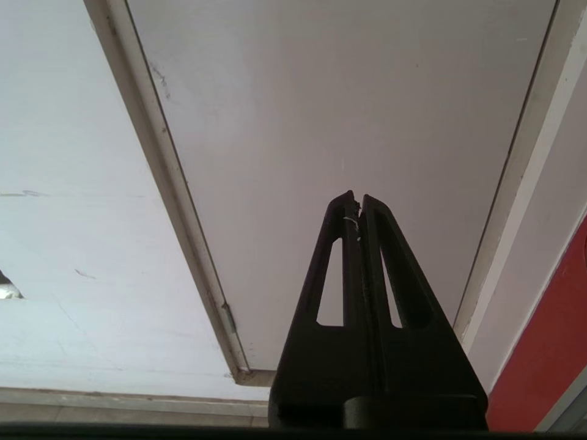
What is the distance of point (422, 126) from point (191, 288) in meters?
0.540

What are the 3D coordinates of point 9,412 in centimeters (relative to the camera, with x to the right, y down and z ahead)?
(-88.5, 60.3, 128.9)

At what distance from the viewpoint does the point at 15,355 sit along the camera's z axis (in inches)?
43.84

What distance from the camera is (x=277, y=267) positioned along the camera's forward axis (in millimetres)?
780

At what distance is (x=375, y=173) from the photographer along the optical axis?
23.86 inches

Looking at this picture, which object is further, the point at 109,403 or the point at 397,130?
the point at 109,403

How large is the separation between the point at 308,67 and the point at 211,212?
31.1 cm

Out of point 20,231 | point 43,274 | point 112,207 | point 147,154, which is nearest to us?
point 147,154

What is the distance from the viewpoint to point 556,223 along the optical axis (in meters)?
0.581

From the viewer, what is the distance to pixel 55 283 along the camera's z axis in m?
0.855

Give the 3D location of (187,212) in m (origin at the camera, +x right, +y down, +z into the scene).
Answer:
(-0.184, -0.013, 0.711)

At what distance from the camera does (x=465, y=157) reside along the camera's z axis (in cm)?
56.9

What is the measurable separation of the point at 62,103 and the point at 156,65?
14.5cm

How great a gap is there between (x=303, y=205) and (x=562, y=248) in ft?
1.412

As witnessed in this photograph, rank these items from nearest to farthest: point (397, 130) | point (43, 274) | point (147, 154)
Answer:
point (397, 130), point (147, 154), point (43, 274)

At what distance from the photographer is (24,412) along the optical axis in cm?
128.2

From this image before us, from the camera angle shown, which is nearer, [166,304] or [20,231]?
[20,231]

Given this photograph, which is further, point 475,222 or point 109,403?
point 109,403

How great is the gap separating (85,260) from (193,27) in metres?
0.512

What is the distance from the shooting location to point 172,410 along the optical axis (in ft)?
3.979

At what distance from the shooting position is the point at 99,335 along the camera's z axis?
98.4cm

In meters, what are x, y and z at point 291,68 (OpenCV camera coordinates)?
(0.000, -0.198, 0.515)

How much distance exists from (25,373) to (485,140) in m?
1.337
